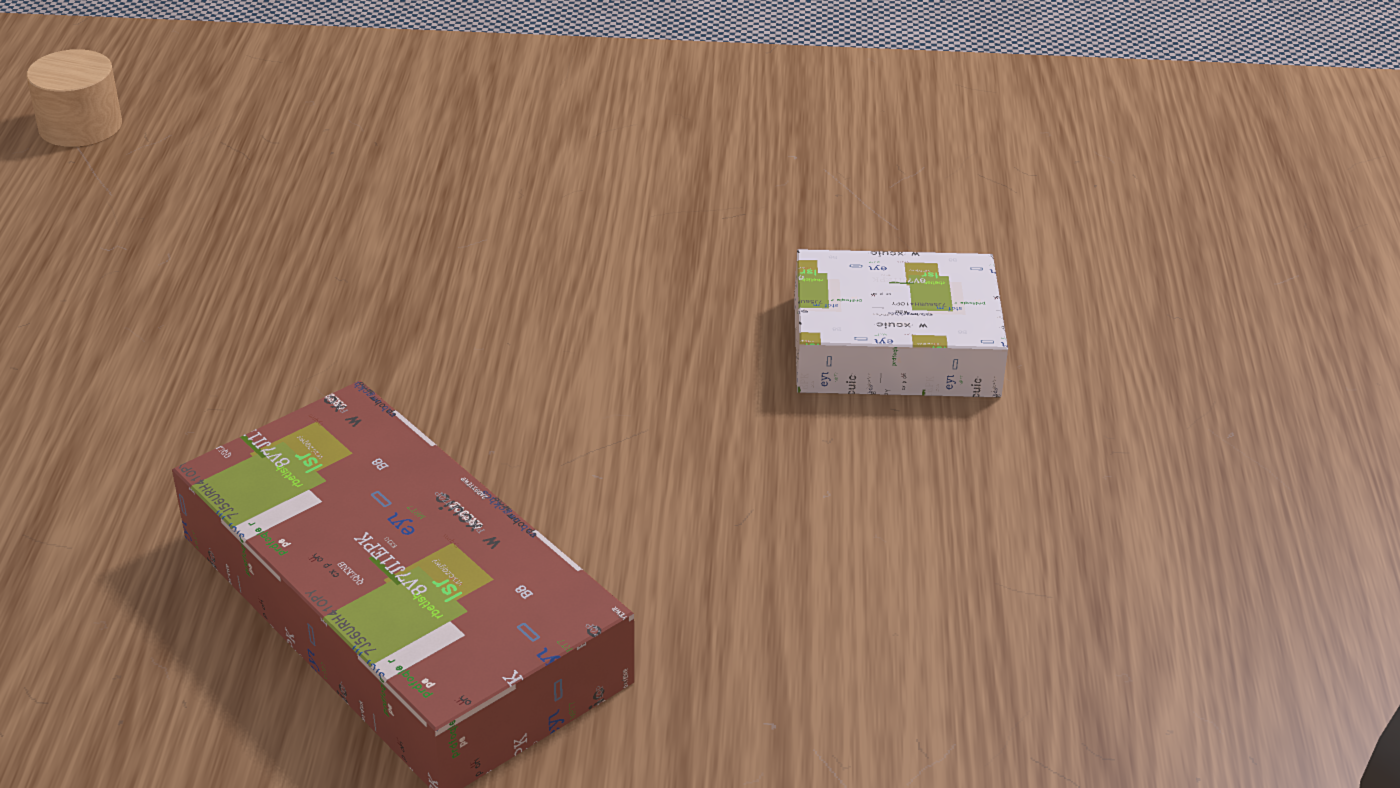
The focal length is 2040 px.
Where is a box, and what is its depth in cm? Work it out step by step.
Position in the image: (406, 584)
Opposite edges: (311, 665), (490, 491)
Size in pixels = √((490 − 311)² + (665 − 491)²) = 250 px
Real size ≈ 9.4 cm
Distance from the camera = focal length × real size ÷ size in pixels = 2040 × 9.4 ÷ 250 = 76.7 cm
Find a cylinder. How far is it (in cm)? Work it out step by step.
Position in the image: (74, 98)
Opposite edges: (65, 50), (84, 145)
Size in pixels = √((84 − 65)² + (145 − 50)²) = 97 px
Real size ≈ 5.2 cm
Distance from the camera = focal length × real size ÷ size in pixels = 2040 × 5.2 ÷ 97 = 109.4 cm
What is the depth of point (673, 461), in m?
0.858
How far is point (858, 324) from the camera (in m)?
0.888
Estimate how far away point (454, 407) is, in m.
0.884
